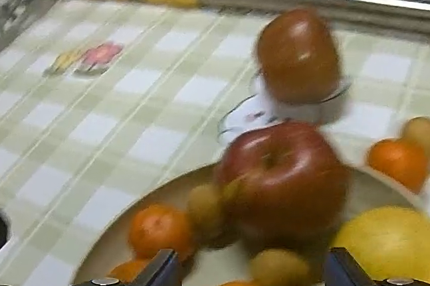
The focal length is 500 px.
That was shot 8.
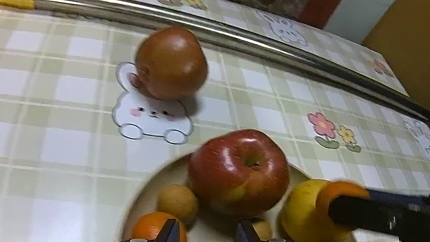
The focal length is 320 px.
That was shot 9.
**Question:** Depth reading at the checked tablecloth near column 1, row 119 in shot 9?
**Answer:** 21.3 cm

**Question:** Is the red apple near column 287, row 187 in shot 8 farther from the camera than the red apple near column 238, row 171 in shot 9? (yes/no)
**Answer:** Yes

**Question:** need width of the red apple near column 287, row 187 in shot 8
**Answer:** 6.2 cm

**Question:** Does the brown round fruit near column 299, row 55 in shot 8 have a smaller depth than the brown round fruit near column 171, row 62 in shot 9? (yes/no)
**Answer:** No

